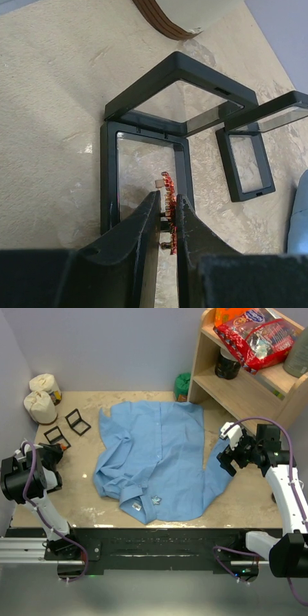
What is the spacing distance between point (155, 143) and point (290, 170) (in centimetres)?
22.1

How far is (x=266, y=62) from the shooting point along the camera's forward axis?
363 mm

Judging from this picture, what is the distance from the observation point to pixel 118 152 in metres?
0.16

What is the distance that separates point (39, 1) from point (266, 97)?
27.1 centimetres

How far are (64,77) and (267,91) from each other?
27.1 cm

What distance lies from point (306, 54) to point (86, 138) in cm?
36.9

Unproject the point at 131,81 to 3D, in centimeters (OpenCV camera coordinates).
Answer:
(-1.6, -5.2, 19.6)

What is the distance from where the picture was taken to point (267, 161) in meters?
0.27

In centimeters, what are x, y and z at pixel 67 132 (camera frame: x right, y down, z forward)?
(-4.8, -1.2, 15.7)

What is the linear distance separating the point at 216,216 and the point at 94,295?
6.90 inches

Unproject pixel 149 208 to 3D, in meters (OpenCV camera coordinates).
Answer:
(-0.002, 0.024, 0.120)

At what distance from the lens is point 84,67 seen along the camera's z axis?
0.17 meters

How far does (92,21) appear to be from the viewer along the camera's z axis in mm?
189

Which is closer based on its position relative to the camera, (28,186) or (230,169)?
(28,186)

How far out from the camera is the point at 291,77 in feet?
1.33

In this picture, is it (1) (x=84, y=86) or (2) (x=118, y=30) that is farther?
(2) (x=118, y=30)

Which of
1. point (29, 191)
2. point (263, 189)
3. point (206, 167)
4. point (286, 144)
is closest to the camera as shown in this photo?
point (29, 191)

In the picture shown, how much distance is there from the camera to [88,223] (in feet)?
0.49

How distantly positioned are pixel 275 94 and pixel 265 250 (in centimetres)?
21.8

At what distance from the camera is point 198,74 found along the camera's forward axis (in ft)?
0.41

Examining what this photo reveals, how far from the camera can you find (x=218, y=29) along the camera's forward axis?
0.983 feet

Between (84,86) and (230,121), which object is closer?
(84,86)

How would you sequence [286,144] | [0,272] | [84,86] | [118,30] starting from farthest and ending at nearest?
[286,144]
[118,30]
[84,86]
[0,272]
